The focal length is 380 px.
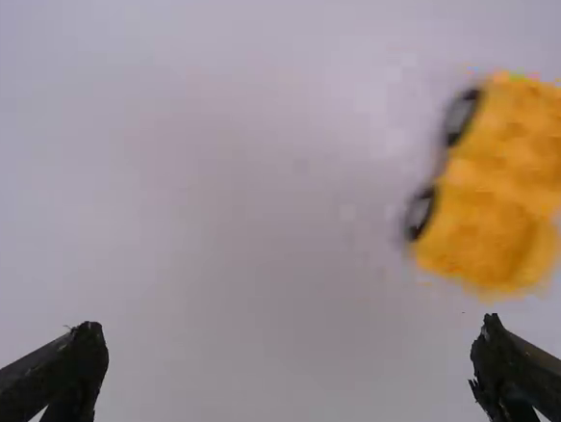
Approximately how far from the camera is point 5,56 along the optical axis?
199mm

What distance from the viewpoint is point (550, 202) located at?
156 millimetres

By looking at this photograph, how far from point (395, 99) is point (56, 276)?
0.209 m

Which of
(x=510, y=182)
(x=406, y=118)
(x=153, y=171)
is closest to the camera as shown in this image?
(x=510, y=182)

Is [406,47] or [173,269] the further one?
[173,269]

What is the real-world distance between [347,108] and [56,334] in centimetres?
21.1

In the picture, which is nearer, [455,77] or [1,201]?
[455,77]

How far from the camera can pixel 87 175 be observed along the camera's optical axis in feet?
0.669

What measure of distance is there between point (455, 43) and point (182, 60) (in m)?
0.130

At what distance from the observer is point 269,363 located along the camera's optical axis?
0.683 ft

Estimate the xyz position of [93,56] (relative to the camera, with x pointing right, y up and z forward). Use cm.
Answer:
(-9.6, 7.9, 19.2)

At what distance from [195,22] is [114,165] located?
0.084 meters

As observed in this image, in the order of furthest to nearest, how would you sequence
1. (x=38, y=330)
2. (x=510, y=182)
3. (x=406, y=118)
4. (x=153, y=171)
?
(x=38, y=330), (x=153, y=171), (x=406, y=118), (x=510, y=182)

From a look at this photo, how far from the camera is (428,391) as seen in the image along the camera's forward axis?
19.9 centimetres

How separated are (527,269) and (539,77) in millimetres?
86

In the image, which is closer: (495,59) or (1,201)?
(495,59)

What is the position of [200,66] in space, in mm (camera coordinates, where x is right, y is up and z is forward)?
(-40, 71, 186)

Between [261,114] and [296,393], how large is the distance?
0.501 feet

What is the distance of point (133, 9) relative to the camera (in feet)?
0.609

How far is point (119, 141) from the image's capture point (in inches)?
7.80

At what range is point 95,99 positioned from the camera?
0.196 m

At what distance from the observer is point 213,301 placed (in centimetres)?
20.6

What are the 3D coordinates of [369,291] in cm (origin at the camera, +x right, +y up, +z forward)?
(4.6, -4.2, 19.4)
